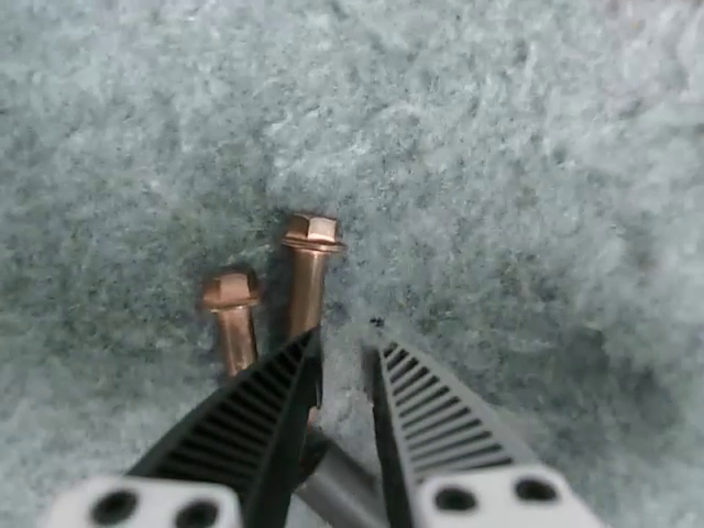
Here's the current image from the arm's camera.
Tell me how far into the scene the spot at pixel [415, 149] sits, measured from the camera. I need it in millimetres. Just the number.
150
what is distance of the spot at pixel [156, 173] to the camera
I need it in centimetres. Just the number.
15.0
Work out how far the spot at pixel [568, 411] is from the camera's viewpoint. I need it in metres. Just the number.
0.150
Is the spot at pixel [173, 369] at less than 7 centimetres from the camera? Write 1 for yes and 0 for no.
0
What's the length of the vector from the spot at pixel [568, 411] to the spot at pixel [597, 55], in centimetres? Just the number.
10.8
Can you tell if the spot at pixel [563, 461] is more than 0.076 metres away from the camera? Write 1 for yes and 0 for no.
1
